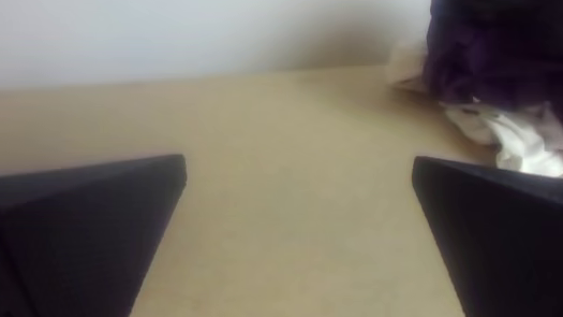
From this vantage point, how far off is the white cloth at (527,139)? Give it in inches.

About 11.1 inches.

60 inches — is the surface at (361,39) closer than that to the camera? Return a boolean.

True

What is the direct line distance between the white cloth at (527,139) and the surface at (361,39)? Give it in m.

About 0.418 meters.

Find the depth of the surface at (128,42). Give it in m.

About 0.700 meters.

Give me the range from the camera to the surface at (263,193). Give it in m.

About 0.327 meters.

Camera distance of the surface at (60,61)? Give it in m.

About 0.750 meters.

